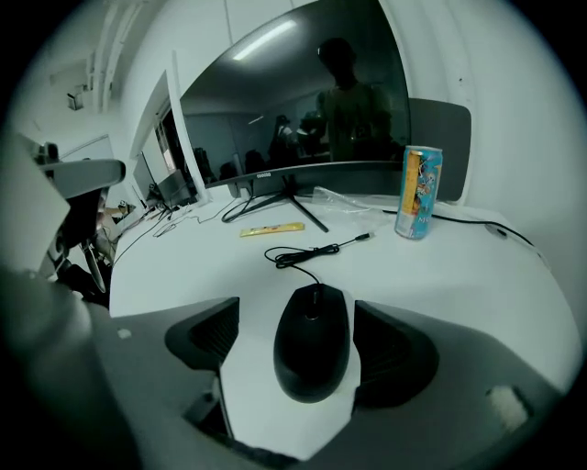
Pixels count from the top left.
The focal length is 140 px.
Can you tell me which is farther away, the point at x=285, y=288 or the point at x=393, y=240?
The point at x=393, y=240, it's more distant.
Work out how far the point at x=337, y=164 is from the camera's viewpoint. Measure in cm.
Looks like 24 cm.
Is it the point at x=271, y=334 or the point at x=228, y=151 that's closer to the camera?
The point at x=271, y=334 is the nearer one.
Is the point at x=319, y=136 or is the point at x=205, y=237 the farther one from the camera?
Farther: the point at x=205, y=237
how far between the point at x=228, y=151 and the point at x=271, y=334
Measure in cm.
My estimate is 42 cm.
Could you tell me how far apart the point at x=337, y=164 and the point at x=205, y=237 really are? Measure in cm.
roughly 37 cm
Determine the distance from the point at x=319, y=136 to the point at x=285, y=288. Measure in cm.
Around 26 cm, point to point.
